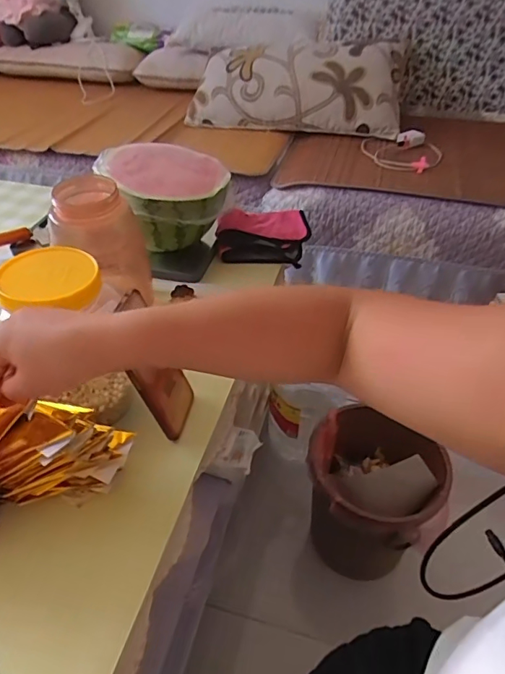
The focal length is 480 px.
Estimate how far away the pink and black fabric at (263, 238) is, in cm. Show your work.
Edge pixels: (216, 231), (310, 237)
Real size ≈ 16.9 cm
Size in the image = sqrt((310 - 216)^2 + (237 - 231)^2) = 94 px
Depth = focal length * real size / size in the image = 480 * 16.9 / 94 = 86.3 cm
